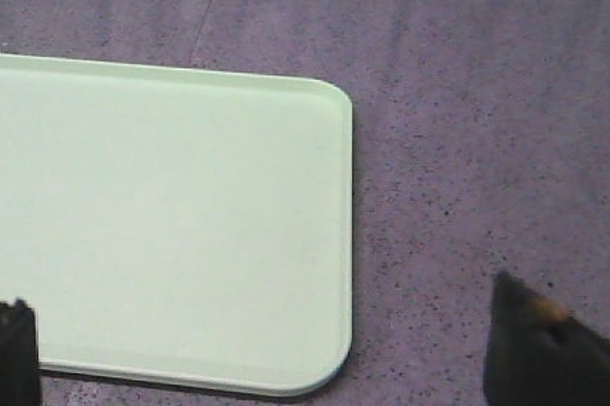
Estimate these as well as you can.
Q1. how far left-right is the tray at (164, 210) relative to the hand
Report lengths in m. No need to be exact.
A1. Something like 0.05 metres to the left.

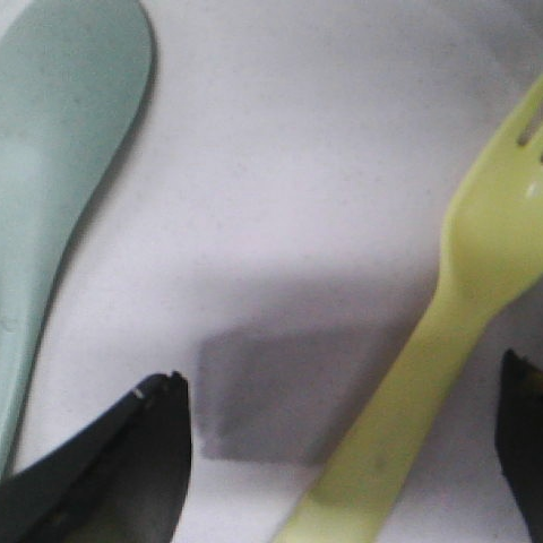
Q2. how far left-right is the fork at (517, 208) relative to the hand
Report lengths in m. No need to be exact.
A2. Something like 0.04 metres to the right.

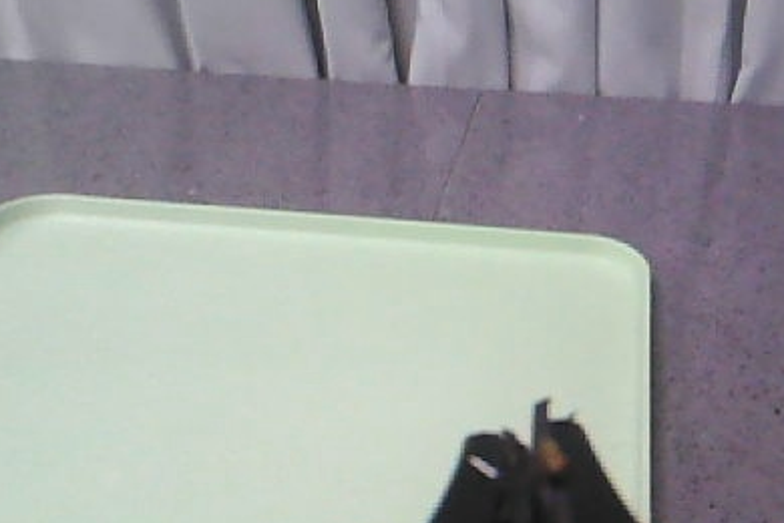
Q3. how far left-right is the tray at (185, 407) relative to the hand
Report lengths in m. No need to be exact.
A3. Something like 0.15 metres to the left.

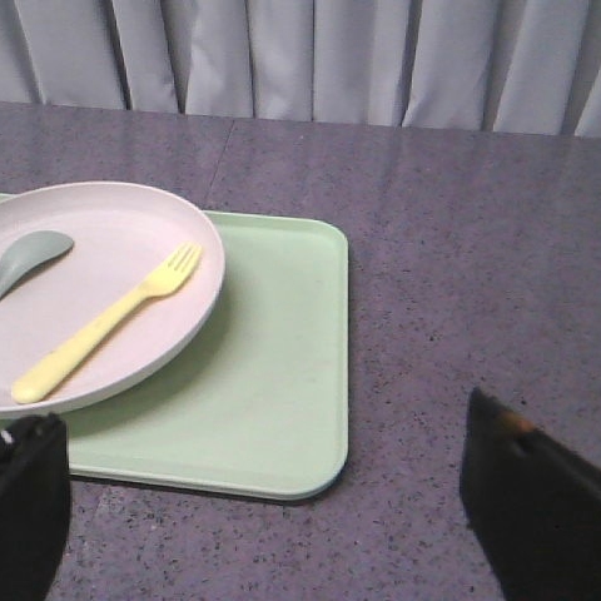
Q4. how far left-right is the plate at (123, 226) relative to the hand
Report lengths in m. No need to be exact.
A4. Something like 0.11 metres to the left.

